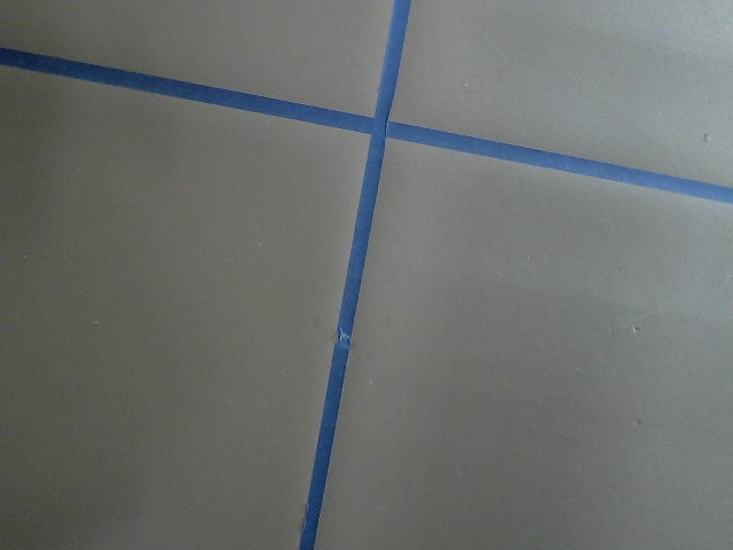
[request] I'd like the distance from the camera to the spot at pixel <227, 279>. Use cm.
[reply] 33.3
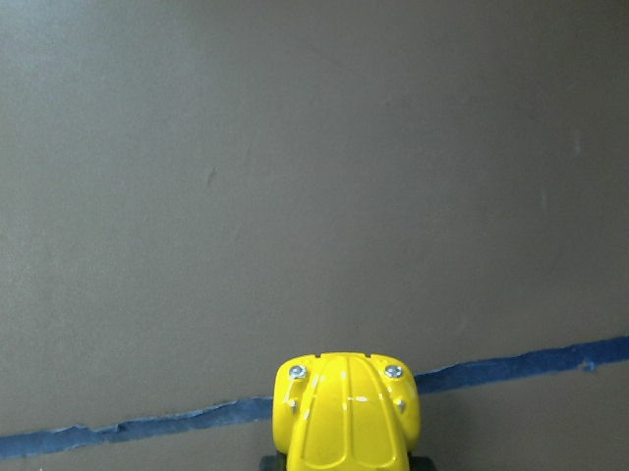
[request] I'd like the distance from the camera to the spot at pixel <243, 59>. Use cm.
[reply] 23.5
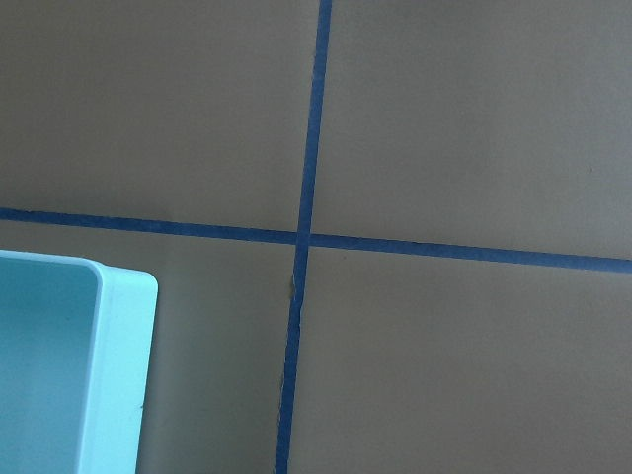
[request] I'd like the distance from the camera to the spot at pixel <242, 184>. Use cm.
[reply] 37.5
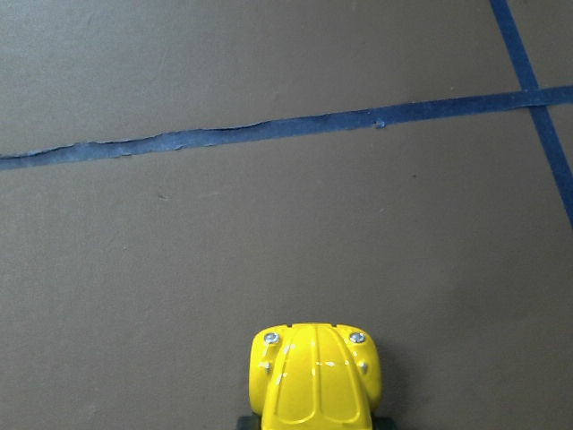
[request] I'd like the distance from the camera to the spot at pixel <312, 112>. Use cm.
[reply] 20.9
